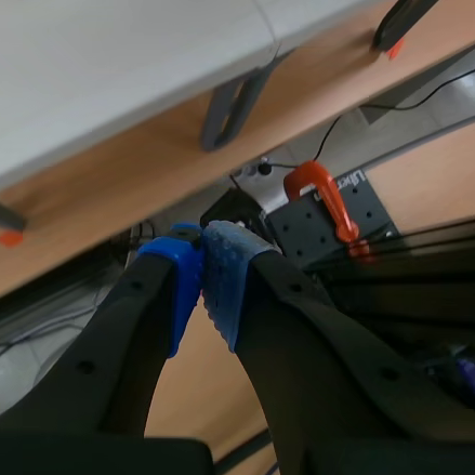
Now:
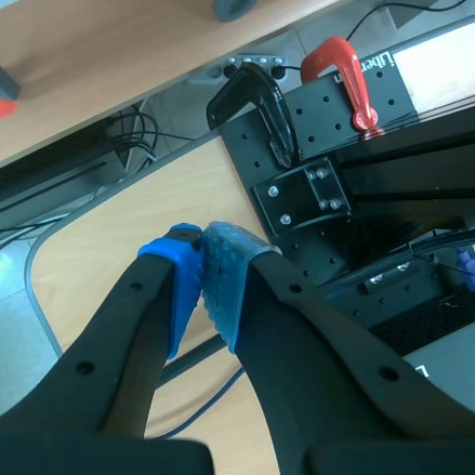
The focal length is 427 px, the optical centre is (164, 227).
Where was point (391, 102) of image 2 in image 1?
[368, 215]
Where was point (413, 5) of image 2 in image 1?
[381, 106]
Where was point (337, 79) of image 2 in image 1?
[316, 197]
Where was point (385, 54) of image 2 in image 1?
[358, 172]
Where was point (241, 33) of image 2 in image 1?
[226, 160]
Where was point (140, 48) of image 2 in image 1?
[135, 178]
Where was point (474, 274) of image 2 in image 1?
[474, 378]
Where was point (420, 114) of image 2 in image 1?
[397, 224]
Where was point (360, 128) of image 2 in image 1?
[344, 240]
